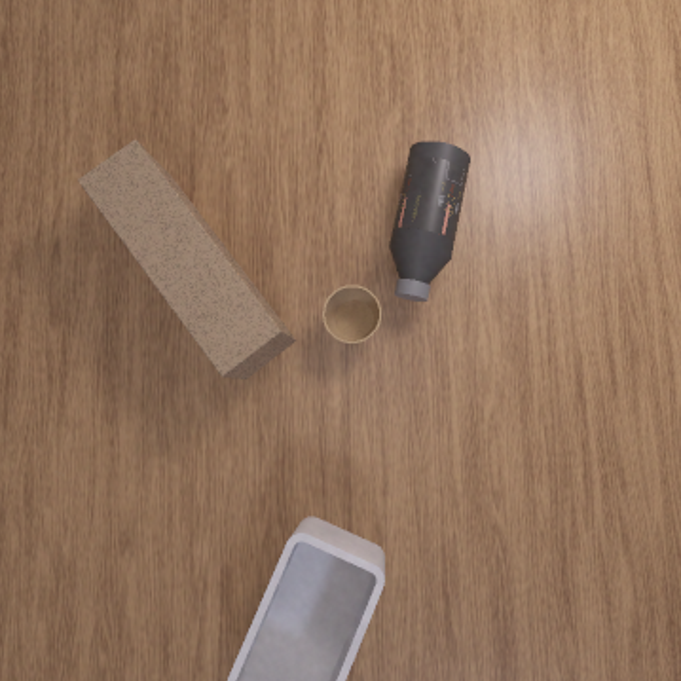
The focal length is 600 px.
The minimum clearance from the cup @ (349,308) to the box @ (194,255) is 0.03 m.
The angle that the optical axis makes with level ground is 83°.
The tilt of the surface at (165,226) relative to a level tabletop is 0°.
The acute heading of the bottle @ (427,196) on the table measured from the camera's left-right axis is 78°.
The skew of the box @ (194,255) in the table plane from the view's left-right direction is 52°.
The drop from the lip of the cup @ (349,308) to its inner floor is 0.03 m.
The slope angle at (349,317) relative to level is 0°.
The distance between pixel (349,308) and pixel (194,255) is 0.15 m.
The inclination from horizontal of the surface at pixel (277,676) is 1°.
